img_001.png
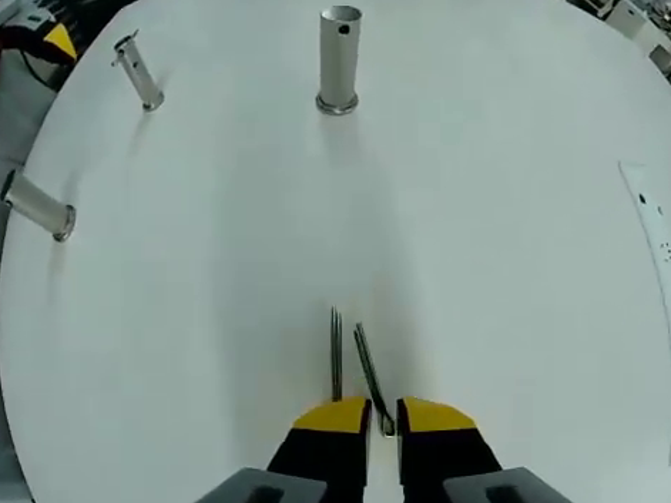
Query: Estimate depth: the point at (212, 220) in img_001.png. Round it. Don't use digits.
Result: Fifteen centimetres
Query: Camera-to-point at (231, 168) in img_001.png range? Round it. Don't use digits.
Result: Sixteen centimetres
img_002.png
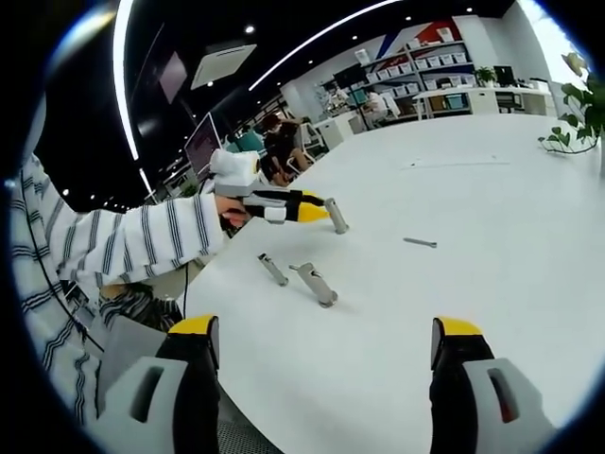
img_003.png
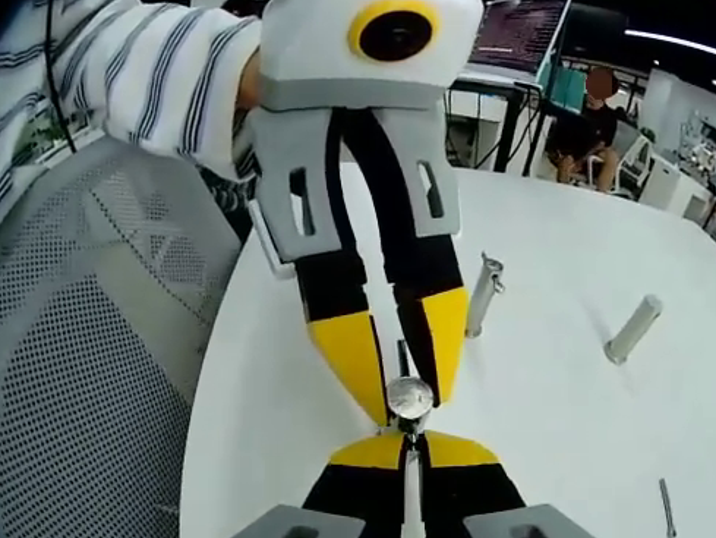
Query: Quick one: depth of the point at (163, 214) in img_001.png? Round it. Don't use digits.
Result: Fifteen centimetres
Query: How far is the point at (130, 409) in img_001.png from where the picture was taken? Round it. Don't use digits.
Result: Eleven centimetres
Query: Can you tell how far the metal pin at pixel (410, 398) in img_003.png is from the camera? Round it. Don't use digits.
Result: Eleven centimetres
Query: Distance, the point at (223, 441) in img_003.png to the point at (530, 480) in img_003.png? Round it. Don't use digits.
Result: Eighteen centimetres
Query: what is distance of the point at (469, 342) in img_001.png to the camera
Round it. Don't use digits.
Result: Thirteen centimetres
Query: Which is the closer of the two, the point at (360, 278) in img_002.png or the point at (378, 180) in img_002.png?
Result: The point at (360, 278) in img_002.png
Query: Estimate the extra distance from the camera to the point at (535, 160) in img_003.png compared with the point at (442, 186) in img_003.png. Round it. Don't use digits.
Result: One hundred sixty-four centimetres
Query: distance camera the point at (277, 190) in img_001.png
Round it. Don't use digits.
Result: Fifteen centimetres
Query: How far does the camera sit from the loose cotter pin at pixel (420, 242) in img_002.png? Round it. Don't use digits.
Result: Twenty-five centimetres
